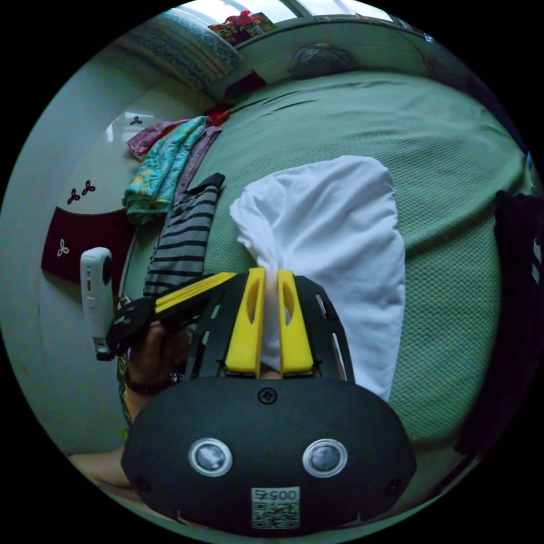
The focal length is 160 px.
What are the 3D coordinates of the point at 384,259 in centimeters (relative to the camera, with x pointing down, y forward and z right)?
(-2.3, 18.4, 14.9)

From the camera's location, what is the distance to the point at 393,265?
17.4 centimetres

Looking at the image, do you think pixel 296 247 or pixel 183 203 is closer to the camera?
pixel 296 247

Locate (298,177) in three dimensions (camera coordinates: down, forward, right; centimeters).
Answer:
(-18.2, 25.6, 4.5)

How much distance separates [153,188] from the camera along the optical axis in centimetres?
48.4

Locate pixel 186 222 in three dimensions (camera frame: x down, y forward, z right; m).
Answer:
(-0.151, 0.393, -0.243)

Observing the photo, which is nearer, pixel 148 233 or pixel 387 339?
pixel 387 339

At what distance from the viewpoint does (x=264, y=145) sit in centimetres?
39.9

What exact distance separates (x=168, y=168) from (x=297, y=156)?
0.58 m

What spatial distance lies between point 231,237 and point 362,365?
35.1cm

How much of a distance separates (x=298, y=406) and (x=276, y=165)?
441 mm

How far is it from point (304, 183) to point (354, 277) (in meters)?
0.18

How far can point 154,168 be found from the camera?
0.51 meters

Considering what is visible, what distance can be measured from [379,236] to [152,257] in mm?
665

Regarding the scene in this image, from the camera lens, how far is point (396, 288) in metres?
0.17

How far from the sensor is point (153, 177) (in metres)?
0.49

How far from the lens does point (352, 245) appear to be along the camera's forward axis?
0.21m

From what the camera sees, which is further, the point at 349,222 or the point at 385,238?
the point at 349,222

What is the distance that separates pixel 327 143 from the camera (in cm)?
29.0

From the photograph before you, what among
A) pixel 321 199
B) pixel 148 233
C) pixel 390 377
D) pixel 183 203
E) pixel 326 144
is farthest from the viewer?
pixel 148 233

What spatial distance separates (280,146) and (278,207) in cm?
25.9

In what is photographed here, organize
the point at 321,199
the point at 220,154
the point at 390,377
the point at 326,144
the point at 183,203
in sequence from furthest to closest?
the point at 220,154, the point at 183,203, the point at 326,144, the point at 321,199, the point at 390,377

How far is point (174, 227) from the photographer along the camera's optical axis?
425mm
